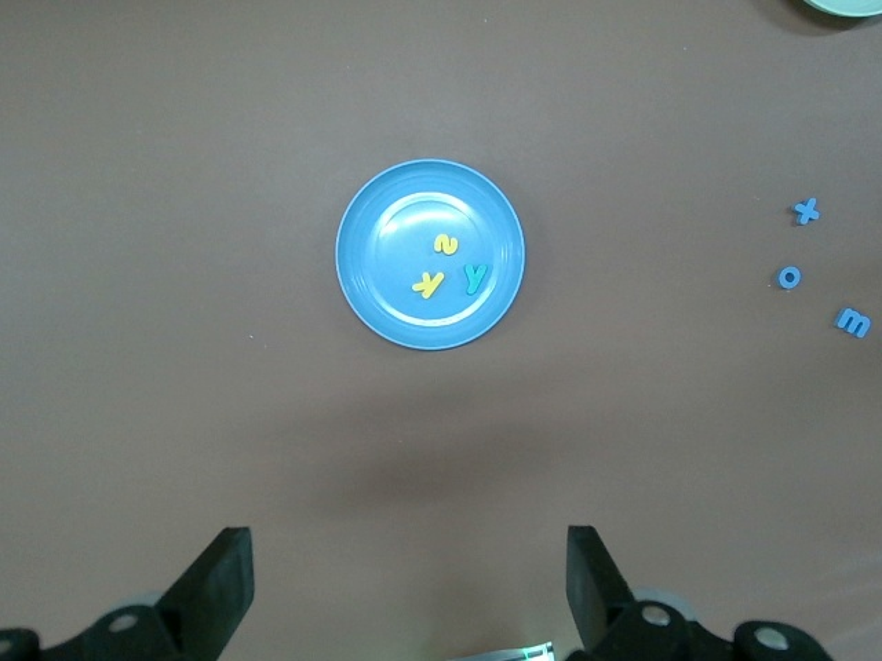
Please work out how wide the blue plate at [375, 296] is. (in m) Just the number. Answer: 0.199
